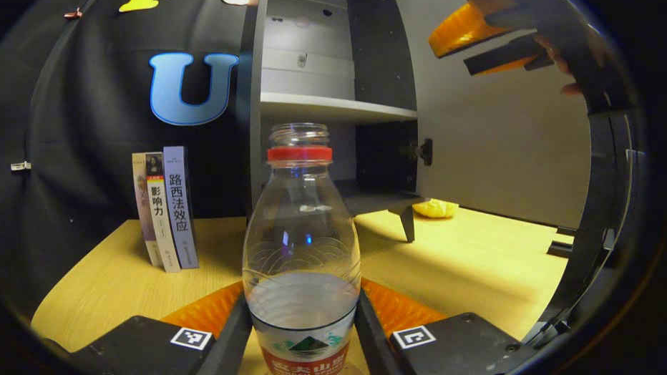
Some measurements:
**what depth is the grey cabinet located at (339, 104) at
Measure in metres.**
0.345 metres.

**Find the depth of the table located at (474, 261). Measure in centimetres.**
41.4 centimetres.

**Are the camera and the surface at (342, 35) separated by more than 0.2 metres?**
Yes.

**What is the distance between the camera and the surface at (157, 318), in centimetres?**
19.9 centimetres.

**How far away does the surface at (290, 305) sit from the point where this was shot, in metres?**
0.096 metres.

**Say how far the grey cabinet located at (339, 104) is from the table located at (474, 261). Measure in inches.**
18.1 inches.

